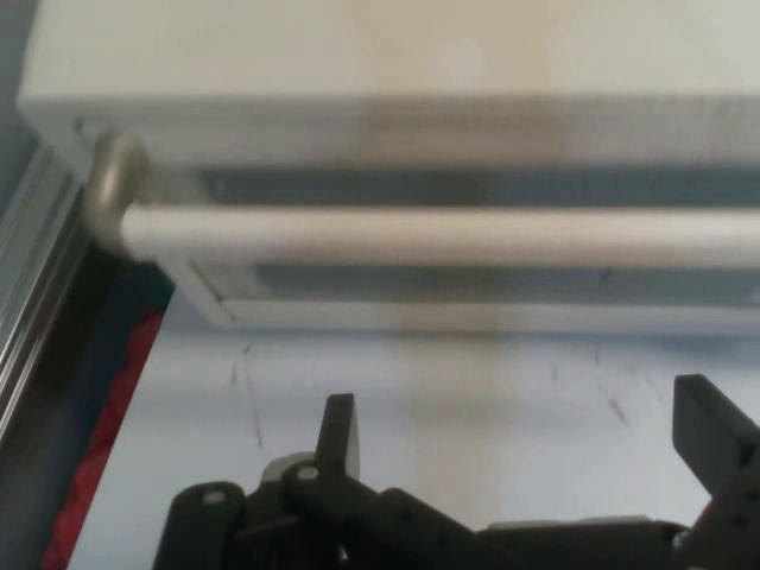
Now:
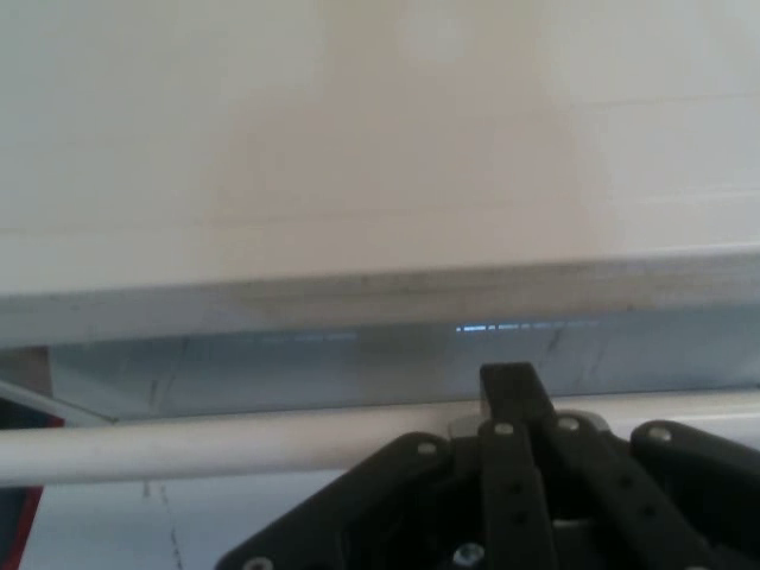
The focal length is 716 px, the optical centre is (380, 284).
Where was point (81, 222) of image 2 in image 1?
[261, 56]
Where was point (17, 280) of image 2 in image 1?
[211, 94]
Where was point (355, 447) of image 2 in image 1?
[470, 239]
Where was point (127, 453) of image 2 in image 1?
[291, 230]
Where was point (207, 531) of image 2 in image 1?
[285, 415]
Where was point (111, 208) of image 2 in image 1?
[284, 47]
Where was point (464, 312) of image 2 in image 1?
[559, 157]
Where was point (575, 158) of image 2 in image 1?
[662, 27]
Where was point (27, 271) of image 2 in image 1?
[220, 88]
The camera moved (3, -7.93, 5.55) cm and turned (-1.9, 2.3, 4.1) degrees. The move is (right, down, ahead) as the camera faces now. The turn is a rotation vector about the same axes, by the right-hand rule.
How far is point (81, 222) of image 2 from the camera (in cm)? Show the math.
Same point in image 1: (261, 56)
Lens distortion: small
Without the rotation = (261, 56) rotated by (1.9, -2.3, -4.1) degrees = (213, 38)
Shift in y = 38 - 222 = -184 px
Pixels from centre = 38 - 284 = -246 px
Depth = (focal length · move down - pixels from centre · move ahead) / shift = (716 · (-7.93) - (-246) · 5.55) / (-184) = (-5677.88 - (-1365.3)) / (-184) = -4312.58 / (-184) = 23.4 cm
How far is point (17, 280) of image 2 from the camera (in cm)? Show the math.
Same point in image 1: (211, 94)
Lens distortion: small
Without the rotation = (211, 94) rotated by (1.9, -2.3, -4.1) degrees = (164, 80)
Shift in y = 80 - 280 = -200 px
Pixels from centre = 80 - 284 = -204 px
Depth = (focal length · move down - pixels from centre · move ahead) / shift = (716 · (-7.93) - (-204) · 5.55) / (-200) = (-5677.88 - (-1132.2)) / (-200) = -4545.68 / (-200) = 22.7 cm
